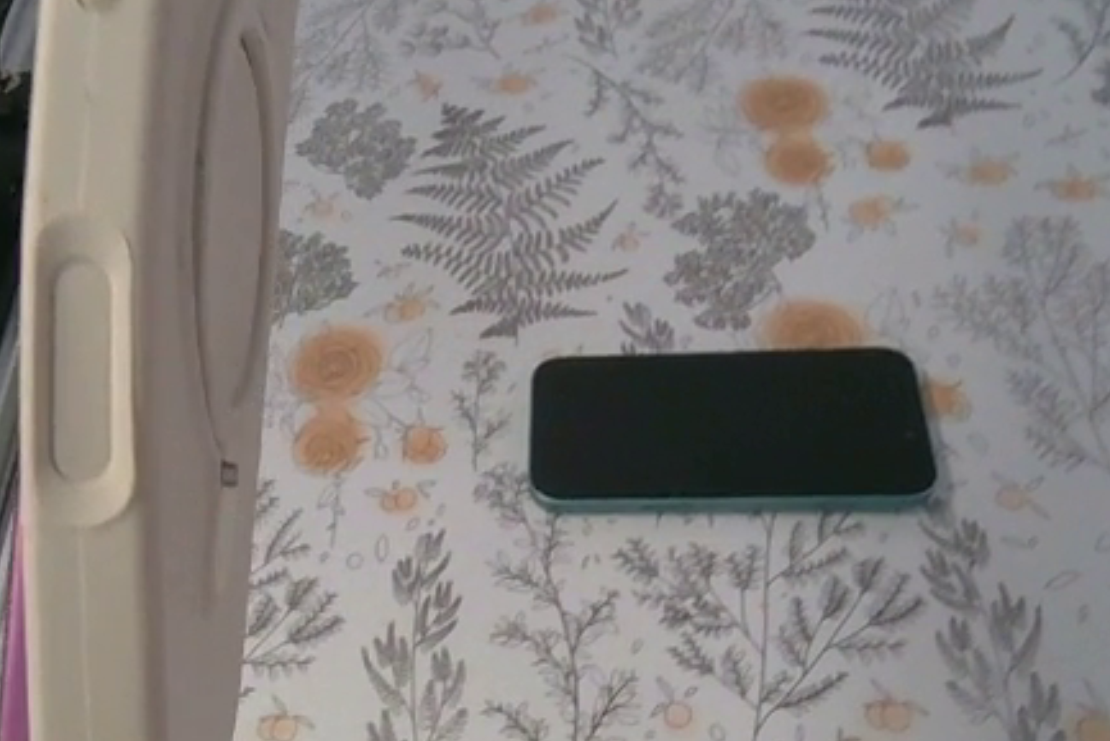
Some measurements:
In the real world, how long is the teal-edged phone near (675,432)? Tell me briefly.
5.8 inches end to end.
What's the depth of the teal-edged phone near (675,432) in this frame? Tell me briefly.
About 16.5 inches.
